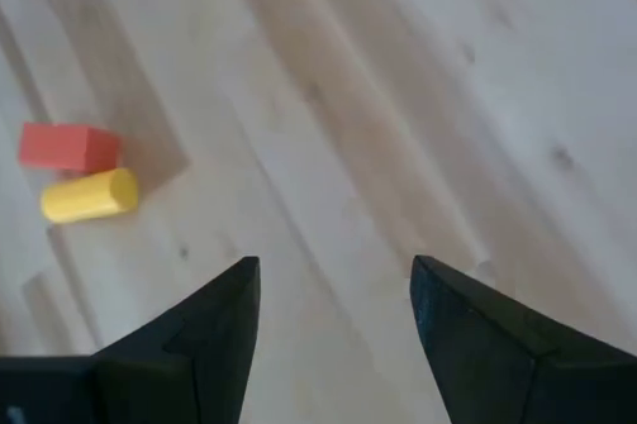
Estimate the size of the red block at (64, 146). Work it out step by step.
True size ≈ 6.9 cm
Edges: (20, 142), (118, 152)
Size in the image = √((118 − 20)² + (152 − 142)²) = 99 px
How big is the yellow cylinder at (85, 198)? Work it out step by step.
True size ≈ 6.8 cm
Edges: (42, 210), (136, 186)
Size in the image = √((136 − 42)² + (210 − 186)²) = 97 px
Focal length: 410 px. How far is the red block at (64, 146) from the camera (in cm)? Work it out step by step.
Depth = focal length × true size ÷ size in the image = 410 × 6.9 ÷ 99 = 28.6 cm
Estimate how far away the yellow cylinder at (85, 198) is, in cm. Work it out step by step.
Depth = focal length × true size ÷ size in the image = 410 × 6.8 ÷ 97 = 28.7 cm
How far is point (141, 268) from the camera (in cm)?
28.9
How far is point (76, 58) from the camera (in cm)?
32.0
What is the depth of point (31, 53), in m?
0.335
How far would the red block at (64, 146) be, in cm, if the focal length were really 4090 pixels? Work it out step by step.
Depth = focal length × true size ÷ size in the image = 4090 × 6.9 ÷ 99 = 285.1 cm
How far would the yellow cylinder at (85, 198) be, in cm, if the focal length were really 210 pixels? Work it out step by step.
Depth = focal length × true size ÷ size in the image = 210 × 6.8 ÷ 97 = 14.7 cm
